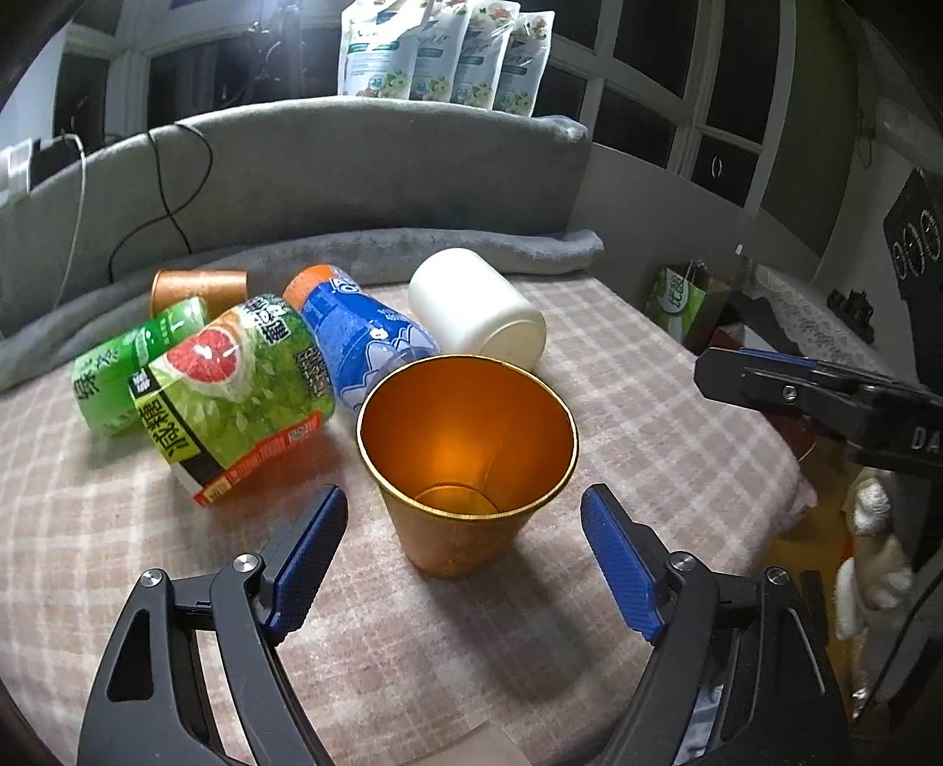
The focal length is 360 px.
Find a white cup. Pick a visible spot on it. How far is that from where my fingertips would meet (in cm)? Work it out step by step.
Where the fingertips would meet: pixel (464, 486), depth ≈ 13.1 cm
White cup: pixel (481, 307), depth ≈ 21.8 cm
Forward = object depth − fingertip depth = 21.8 − 13.1 = 8.7 cm
Right of the fingertips ≈ 1.0 cm
Down from the fingertips ≈ -8.6 cm
Straight-line distance = √(forward² + right² + down²) = √(8.7² + 1.0² + (-8.6)²) = 12.3 cm
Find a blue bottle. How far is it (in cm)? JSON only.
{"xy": [366, 336], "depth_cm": 18.1}
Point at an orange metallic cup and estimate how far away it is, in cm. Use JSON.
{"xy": [466, 460], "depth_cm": 16.2}
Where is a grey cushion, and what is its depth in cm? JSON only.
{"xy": [354, 171], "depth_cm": 30.2}
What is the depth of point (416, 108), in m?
0.282
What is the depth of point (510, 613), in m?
0.142
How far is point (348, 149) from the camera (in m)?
0.283
